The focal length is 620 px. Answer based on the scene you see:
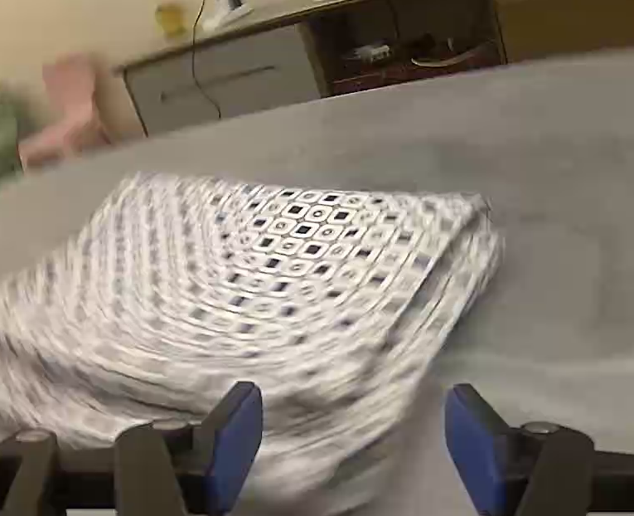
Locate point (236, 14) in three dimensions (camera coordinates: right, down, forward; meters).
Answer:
(-0.269, -0.792, 1.921)

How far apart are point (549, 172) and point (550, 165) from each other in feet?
0.038

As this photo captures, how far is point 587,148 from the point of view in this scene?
0.413m

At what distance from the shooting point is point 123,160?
30.55 inches

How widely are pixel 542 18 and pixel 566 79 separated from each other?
3.472 feet

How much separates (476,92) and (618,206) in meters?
0.265

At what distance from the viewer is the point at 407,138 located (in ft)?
1.712

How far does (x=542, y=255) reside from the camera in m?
0.327

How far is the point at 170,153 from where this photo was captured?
0.723 m

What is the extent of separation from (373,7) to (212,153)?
130.5cm

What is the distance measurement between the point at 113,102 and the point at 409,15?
128.4 cm

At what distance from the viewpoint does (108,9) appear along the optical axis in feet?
7.137

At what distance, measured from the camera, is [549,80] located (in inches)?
21.43

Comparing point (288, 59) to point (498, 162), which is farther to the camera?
point (288, 59)

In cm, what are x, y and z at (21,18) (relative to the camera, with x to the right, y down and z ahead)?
(-125.1, -100.1, 228.4)

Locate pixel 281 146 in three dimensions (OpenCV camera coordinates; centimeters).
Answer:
(-3.6, -11.1, 61.6)

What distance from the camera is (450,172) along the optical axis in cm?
44.4

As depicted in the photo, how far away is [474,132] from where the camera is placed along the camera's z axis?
492 millimetres

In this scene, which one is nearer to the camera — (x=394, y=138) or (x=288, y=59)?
(x=394, y=138)

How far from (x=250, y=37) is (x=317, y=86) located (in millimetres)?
244
